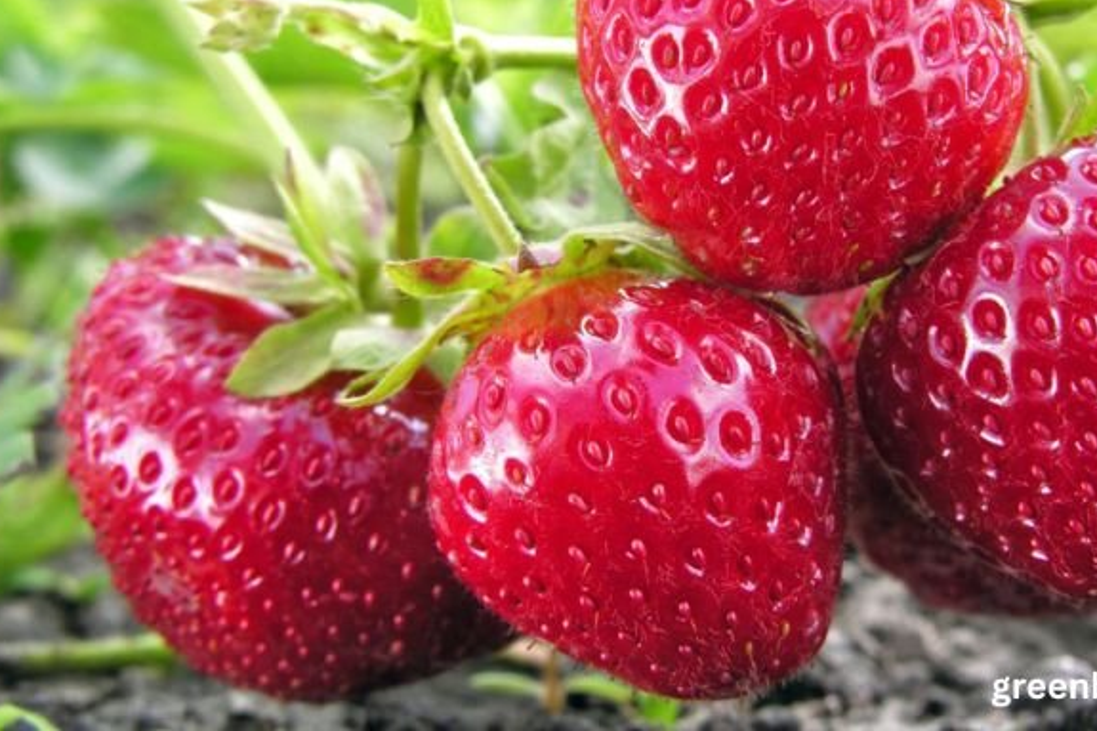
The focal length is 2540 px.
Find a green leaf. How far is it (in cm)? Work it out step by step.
Position in the image: (260, 285)
Endpoints: (168, 277), (340, 294)
Apparent size = sqrt((340 - 168)**2 + (294 - 277)**2) = 173 px
True size ~ 1.4 cm
Depth = focal length * true size / apparent size = 2540 * 1.4 / 173 = 20.6 cm
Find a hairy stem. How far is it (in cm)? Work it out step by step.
Position in the image: (409, 216)
Endpoints: (405, 327), (413, 111)
Apparent size = sqrt((413 - 405)**2 + (327 - 111)**2) = 216 px
True size ~ 1.8 cm
Depth = focal length * true size / apparent size = 2540 * 1.8 / 216 = 21.2 cm
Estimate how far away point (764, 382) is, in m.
0.188
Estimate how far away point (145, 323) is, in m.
0.217
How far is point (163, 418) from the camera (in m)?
0.210
